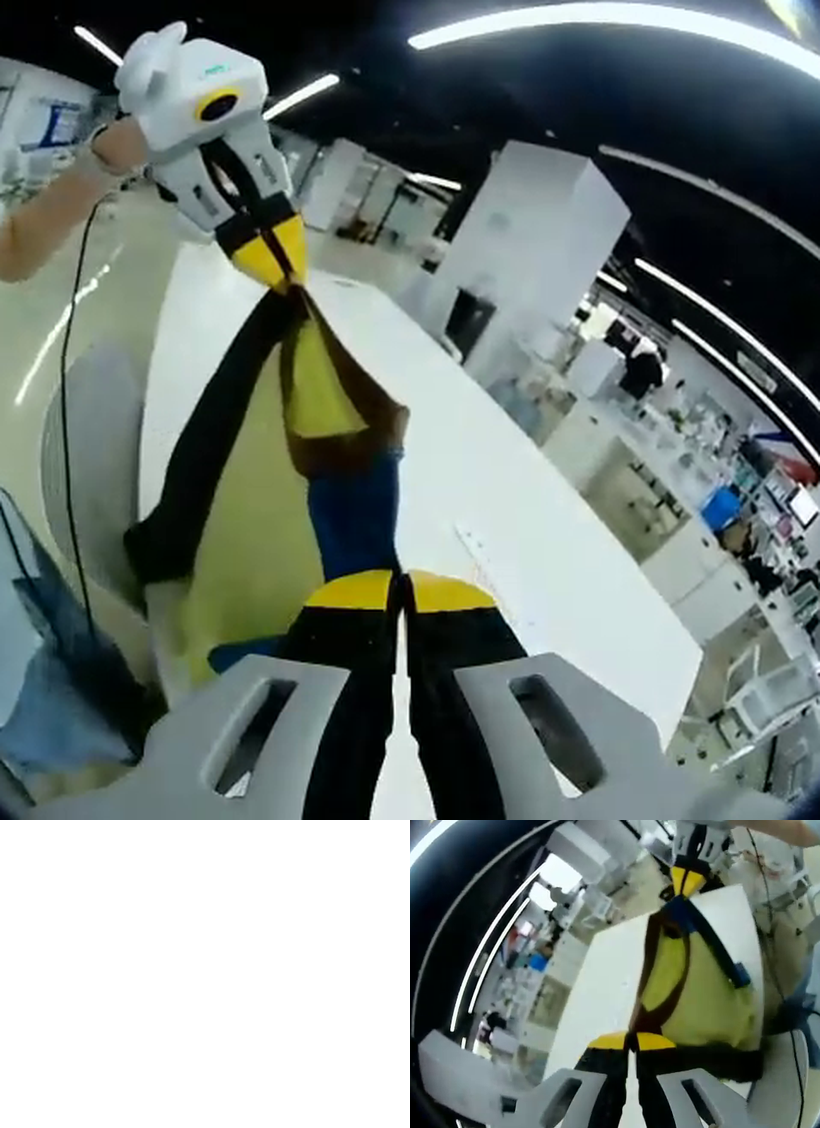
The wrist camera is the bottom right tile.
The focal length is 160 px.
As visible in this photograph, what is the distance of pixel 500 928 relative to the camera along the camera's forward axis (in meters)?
5.17

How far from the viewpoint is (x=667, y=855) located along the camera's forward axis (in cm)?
73.6

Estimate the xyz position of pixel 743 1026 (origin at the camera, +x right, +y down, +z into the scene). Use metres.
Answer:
(0.353, 0.156, 0.321)

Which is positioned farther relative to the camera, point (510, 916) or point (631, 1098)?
point (510, 916)

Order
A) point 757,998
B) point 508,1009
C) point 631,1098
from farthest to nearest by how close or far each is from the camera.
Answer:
point 508,1009 > point 631,1098 > point 757,998

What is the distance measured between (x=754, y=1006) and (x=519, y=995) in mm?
2557

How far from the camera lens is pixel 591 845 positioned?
326.6 cm

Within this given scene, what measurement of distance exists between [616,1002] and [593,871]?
422.6 cm

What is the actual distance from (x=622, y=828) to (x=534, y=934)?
14.791ft

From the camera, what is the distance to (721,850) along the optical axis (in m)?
0.13

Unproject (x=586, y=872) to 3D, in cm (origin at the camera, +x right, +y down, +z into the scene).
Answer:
(-88.1, -285.3, 385.1)

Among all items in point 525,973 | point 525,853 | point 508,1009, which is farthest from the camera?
point 508,1009

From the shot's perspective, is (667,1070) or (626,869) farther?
(626,869)

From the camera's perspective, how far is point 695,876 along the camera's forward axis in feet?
0.55

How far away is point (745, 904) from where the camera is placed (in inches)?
17.57

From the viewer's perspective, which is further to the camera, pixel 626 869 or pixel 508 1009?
pixel 508 1009

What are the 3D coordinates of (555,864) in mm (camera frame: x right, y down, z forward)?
(-2277, -3898, 4519)

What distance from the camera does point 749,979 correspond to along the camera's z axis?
35.7 centimetres

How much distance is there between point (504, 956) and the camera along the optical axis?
5.68m

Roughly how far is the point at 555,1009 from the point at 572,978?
44.51 inches

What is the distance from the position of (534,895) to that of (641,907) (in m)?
5.64

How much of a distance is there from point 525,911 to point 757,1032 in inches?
305.46

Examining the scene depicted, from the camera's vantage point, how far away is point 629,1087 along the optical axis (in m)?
0.49
